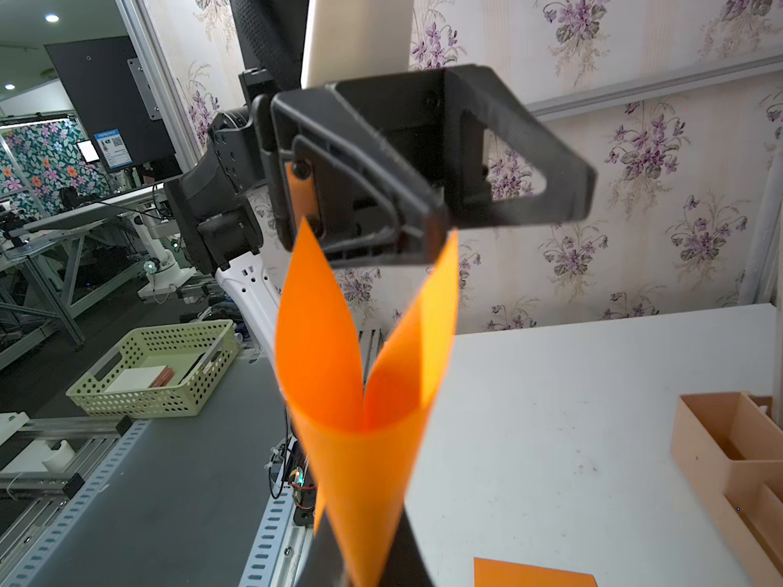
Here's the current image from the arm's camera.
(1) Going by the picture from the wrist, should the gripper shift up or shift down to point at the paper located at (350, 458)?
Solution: up
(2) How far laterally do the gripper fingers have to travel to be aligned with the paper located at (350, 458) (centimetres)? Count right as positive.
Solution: -0.1
